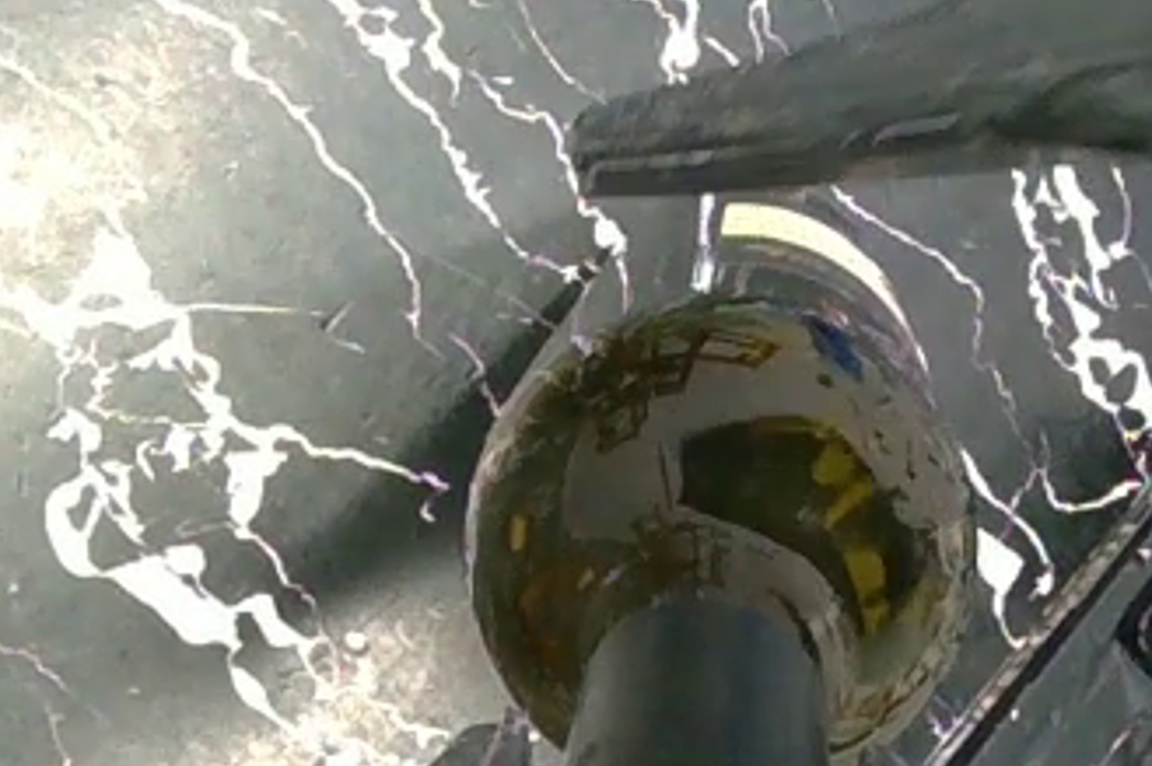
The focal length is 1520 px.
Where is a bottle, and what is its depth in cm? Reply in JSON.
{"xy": [716, 533], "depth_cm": 18.2}
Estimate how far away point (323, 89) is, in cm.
35.7
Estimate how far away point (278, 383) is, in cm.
35.1
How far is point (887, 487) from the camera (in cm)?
19.7
